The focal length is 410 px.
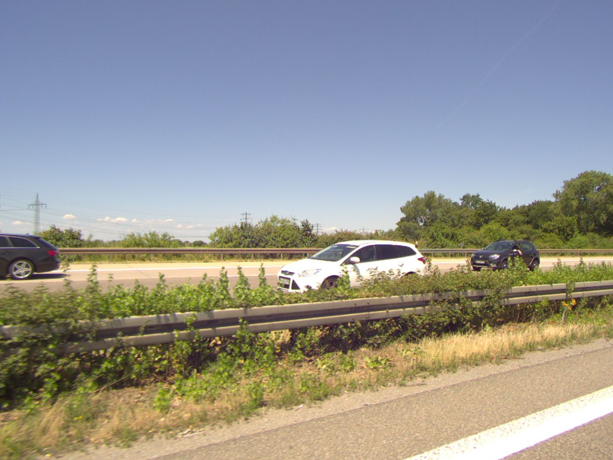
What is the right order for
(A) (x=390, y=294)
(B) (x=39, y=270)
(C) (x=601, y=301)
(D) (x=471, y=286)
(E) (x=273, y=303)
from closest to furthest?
(E) (x=273, y=303), (A) (x=390, y=294), (D) (x=471, y=286), (C) (x=601, y=301), (B) (x=39, y=270)

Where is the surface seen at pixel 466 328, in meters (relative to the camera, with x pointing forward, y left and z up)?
(6.27, -2.44, -1.44)

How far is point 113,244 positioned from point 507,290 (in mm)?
12562

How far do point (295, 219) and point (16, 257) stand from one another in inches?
770

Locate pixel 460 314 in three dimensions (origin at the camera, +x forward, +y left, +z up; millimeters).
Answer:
(6985, -2614, -1375)

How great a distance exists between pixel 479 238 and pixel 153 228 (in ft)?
101

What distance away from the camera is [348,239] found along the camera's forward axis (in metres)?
32.2

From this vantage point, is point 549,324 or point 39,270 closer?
point 549,324

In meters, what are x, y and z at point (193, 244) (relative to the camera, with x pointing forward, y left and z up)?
(25.97, 7.25, -0.89)

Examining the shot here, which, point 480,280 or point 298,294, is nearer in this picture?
point 298,294

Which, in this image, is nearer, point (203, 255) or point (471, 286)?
point (471, 286)

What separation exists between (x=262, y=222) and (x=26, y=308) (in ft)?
84.5

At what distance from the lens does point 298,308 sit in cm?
500

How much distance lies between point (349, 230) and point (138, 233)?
16159 mm

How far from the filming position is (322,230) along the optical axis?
32.4 meters

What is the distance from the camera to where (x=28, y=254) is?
12.8 metres

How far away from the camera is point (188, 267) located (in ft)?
55.4

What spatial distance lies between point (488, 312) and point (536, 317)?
1311 mm

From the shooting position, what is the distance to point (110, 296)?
3.94 metres

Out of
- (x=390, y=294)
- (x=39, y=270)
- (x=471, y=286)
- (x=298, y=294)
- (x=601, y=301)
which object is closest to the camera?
(x=298, y=294)

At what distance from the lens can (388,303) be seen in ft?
19.1

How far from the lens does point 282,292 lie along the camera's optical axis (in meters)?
5.04

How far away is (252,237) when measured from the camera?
27.7 metres
